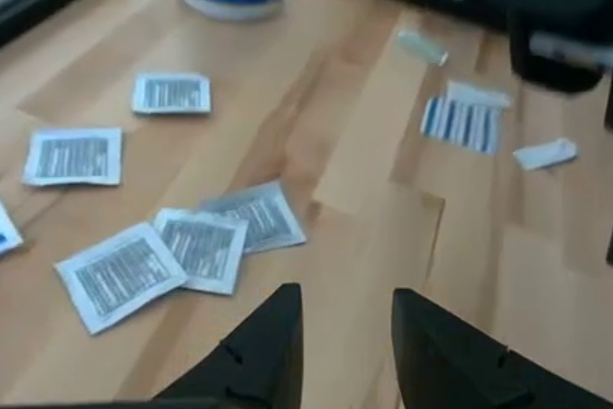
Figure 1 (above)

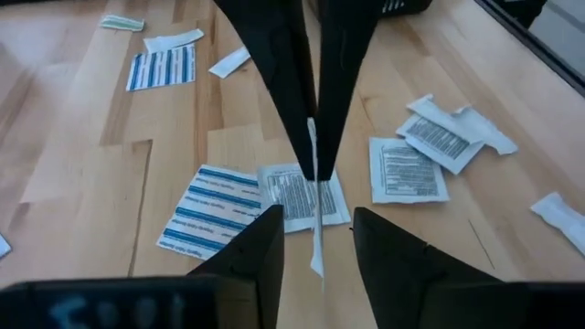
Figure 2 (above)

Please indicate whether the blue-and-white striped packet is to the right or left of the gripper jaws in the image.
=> left
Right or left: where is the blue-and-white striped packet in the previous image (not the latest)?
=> right
